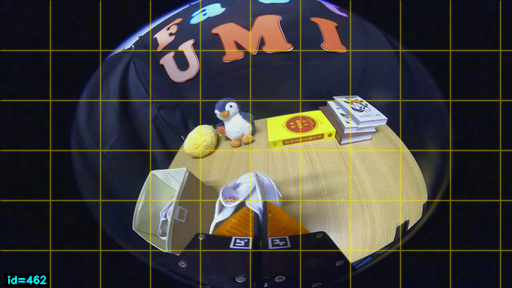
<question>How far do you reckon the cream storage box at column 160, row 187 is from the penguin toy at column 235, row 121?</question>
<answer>Around 0.420 m</answer>
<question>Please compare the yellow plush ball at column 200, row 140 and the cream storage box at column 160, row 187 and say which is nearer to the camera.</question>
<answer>The cream storage box</answer>
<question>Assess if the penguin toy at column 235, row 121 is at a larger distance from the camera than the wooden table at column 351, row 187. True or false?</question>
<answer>True</answer>
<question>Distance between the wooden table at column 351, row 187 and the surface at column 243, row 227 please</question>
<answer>Around 0.341 m</answer>
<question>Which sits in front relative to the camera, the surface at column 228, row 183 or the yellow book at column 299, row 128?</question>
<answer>The surface at column 228, row 183</answer>
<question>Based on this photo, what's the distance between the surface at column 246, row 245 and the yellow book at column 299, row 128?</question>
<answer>Around 0.489 m</answer>
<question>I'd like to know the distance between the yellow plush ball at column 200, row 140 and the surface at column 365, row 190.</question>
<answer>Around 0.632 m</answer>
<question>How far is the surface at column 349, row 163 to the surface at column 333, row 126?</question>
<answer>Around 0.188 m</answer>
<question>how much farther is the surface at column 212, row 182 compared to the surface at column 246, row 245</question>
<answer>Around 0.386 m</answer>
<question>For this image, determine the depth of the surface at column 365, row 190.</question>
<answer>Around 0.266 m</answer>
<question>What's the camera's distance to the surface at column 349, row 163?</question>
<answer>Around 0.352 m</answer>
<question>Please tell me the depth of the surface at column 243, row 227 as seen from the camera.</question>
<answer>Around 0.090 m</answer>
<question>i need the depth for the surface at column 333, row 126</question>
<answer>Around 0.457 m</answer>
